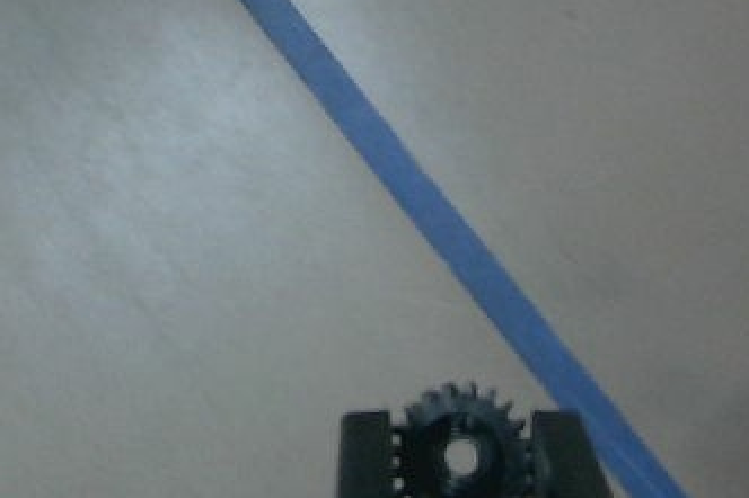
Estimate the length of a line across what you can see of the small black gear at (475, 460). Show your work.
Real size ≈ 1.8 cm
Opposite edges: (398, 460), (529, 460)
Size in pixels = 529 − 398 = 131 px
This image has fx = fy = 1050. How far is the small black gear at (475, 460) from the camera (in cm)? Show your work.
Distance = focal length × real size / size in pixels = 1050 × 1.8 / 131 = 14.4 cm
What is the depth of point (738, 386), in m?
0.222
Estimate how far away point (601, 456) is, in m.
0.229
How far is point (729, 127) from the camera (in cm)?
22.6
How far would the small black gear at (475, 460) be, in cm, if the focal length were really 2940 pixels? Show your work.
Distance = focal length × real size / size in pixels = 2940 × 1.8 / 131 = 40.4 cm
